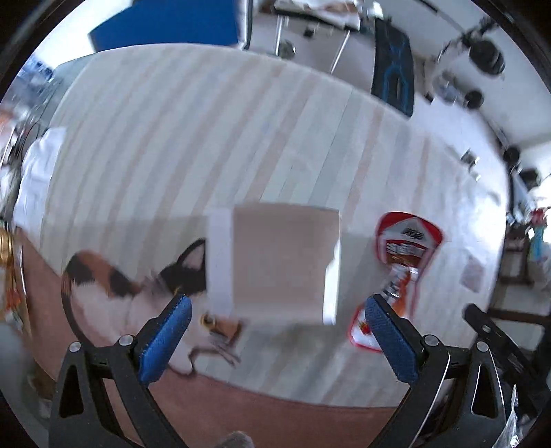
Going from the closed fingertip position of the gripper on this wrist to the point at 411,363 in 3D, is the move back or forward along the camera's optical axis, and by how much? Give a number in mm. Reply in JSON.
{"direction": "back", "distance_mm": 74}

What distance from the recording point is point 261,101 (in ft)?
0.667

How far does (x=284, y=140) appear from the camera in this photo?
205 mm

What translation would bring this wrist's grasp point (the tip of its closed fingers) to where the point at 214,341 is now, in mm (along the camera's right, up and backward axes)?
(-65, -79, -64)

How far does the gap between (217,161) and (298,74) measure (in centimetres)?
15.1

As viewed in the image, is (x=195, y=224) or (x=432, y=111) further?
(x=432, y=111)

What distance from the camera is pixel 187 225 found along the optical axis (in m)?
0.196

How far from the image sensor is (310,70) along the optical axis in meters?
0.208

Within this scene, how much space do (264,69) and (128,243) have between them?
10.15 inches

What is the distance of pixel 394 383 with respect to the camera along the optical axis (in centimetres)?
21.3

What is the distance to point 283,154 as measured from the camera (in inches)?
8.06

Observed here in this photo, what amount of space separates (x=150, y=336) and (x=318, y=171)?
19.8 cm

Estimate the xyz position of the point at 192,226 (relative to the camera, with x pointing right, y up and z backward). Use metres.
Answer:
(-0.083, 0.007, -0.196)

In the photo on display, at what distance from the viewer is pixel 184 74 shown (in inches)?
7.68

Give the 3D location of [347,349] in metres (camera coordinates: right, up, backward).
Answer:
(0.081, -0.133, -0.208)

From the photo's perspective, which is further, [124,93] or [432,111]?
[432,111]

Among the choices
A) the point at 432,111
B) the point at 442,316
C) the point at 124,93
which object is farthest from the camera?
the point at 432,111

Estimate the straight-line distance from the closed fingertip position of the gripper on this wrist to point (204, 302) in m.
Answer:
0.103

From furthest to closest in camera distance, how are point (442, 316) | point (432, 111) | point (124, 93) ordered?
point (432, 111) > point (442, 316) > point (124, 93)

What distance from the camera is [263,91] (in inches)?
8.02

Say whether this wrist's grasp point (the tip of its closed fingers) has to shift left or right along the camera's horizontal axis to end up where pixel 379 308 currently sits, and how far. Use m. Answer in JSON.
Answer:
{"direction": "right", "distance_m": 0.051}

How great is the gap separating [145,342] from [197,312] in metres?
0.138

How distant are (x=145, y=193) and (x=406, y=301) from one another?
0.323m

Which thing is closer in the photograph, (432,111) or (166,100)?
(166,100)

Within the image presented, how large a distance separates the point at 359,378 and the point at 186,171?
0.317 meters

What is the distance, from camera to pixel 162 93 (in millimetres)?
193

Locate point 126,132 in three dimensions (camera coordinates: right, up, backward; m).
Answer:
(-0.185, 0.124, -0.189)
